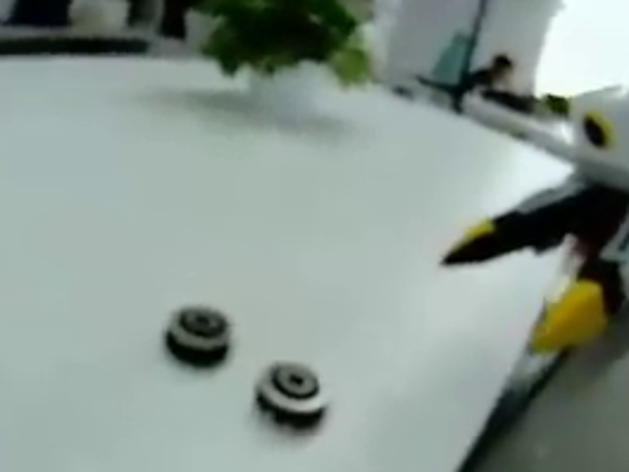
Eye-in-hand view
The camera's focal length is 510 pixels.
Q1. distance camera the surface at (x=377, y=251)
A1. around 0.53 m

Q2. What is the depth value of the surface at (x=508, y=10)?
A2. around 4.82 m

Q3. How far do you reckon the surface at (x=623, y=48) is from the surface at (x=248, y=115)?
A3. around 4.97 m

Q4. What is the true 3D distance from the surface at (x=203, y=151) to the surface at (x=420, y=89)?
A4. around 1.70 m

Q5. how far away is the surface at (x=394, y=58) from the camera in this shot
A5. around 5.27 m

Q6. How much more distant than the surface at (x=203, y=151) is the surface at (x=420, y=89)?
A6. around 1.49 m

